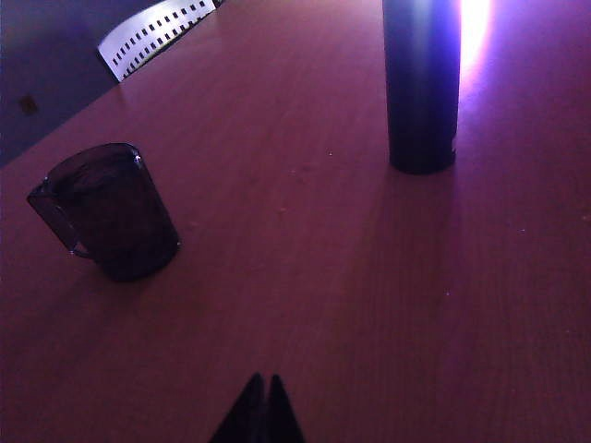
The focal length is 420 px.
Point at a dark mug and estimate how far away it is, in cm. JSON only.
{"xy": [112, 212], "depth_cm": 33.9}
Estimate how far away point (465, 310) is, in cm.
29.0
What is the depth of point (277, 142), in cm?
53.1
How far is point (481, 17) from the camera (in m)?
0.725
